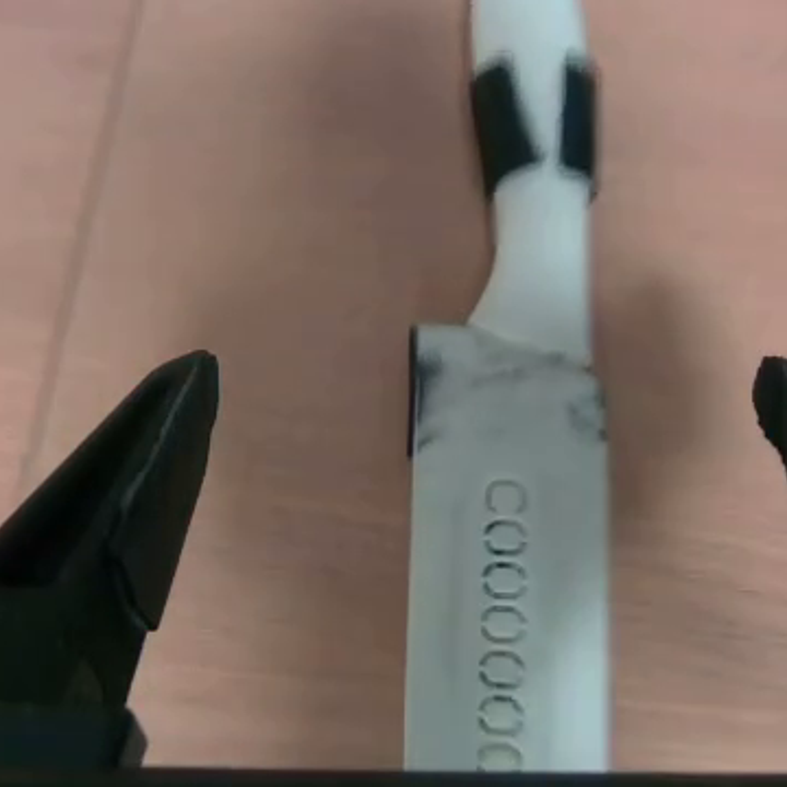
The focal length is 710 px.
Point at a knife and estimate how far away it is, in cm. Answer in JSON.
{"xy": [508, 582], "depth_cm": 17.2}
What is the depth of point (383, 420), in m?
0.196
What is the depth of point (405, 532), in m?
0.187
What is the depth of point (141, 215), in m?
0.212
